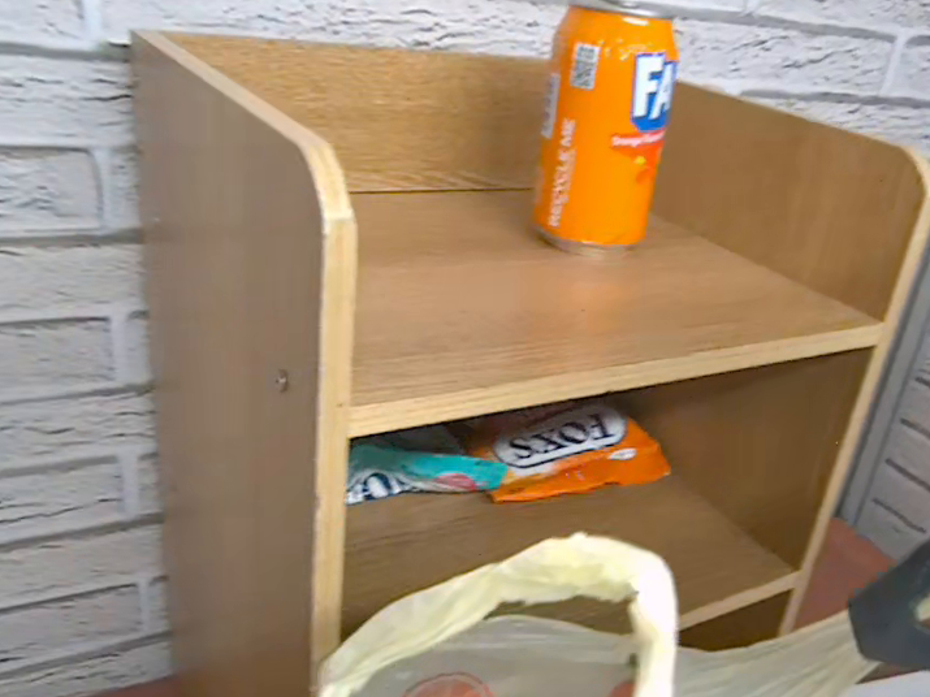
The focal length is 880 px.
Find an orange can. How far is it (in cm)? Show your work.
Position in the image: (614, 57)
Edges: (545, 117), (663, 137)
Span in pixels = sqrt((663 - 545)^2 + (137 - 117)^2) = 120 px
True span: about 6.2 cm
Distance from the camera = focal length * true span / span in pixels = 880 * 6.2 / 120 = 45.5 cm
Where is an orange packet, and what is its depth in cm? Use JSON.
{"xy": [571, 447], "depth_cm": 58.5}
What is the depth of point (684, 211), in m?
0.566
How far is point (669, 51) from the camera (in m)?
0.444
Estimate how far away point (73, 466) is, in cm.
56.1
